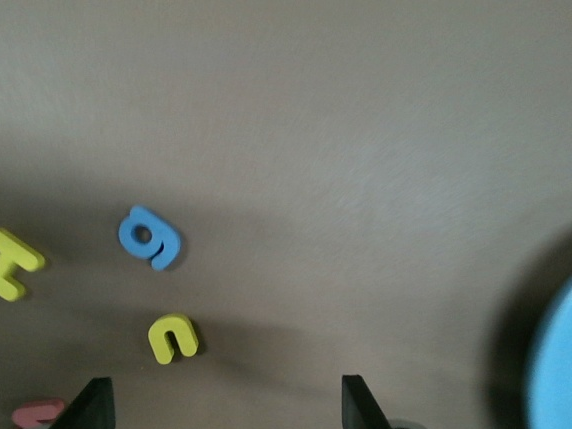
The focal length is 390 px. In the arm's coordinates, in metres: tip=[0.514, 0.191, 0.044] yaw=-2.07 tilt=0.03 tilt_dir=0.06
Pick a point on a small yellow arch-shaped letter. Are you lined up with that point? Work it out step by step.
Small yellow arch-shaped letter: at (177, 324)
Going straight down, the gripper lands at: (235, 340)
Offset right in the picture ≈ -0.030 m
Offset up in the picture ≈ 0.012 m
Picture right, in the arm's axes = (cos(yaw), sin(yaw)) = (cos(-2.07), sin(-2.07)) = (-0.479, -0.878)
Picture up, in the arm's axes = (-sin(yaw), cos(yaw)) = (0.878, -0.479)
Move = offset right * picture right + offset up * picture up = -0.030 * (-0.479, -0.878) + 0.012 * (0.878, -0.479) = (0.025, 0.021) m
Goal = tip + move = (0.514, 0.191) + (0.025, 0.021) = (0.539, 0.212) m
Distance to move = sqrt(0.025^2 + 0.021^2) = 0.033 m
Lined up (within 0.02 m)? 0.033 >= 0.02, so no
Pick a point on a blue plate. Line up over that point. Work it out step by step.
Blue plate: at (548, 394)
Going straight down, the gripper lands at: (235, 340)
Offset right in the picture ≈ 0.165 m
Offset up in the picture ≈ -0.026 m
Picture right, in the arm's axes = (cos(yaw), sin(yaw)) = (cos(-2.07), sin(-2.07)) = (-0.479, -0.878)
Picture up, in the arm's axes = (-sin(yaw), cos(yaw)) = (0.878, -0.479)
Move = offset right * picture right + offset up * picture up = 0.165 * (-0.479, -0.878) + (-0.026) * (0.878, -0.479) = (-0.102, -0.132) m
Goal = tip + move = (0.514, 0.191) + (-0.102, -0.132) = (0.412, 0.059) m
Distance to move = sqrt((-0.102)^2 + (-0.132)^2) = 0.167 m
Lined up already (within 0.02 m)? 0.167 >= 0.02, so no
